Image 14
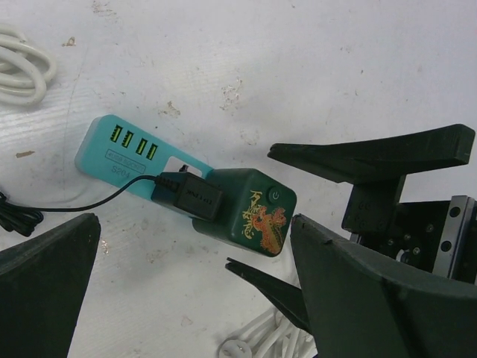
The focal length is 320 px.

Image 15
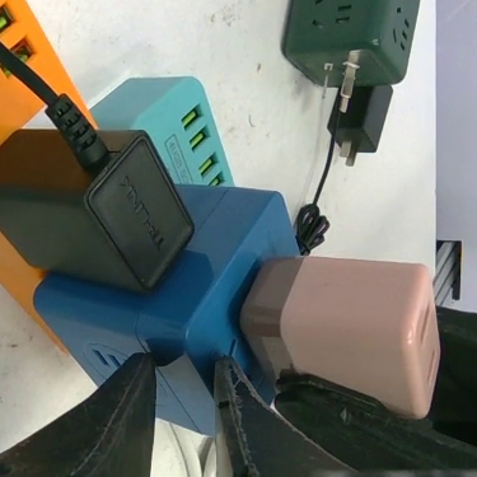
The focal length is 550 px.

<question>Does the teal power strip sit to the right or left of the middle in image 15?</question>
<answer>left</answer>
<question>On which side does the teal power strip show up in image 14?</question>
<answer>left</answer>
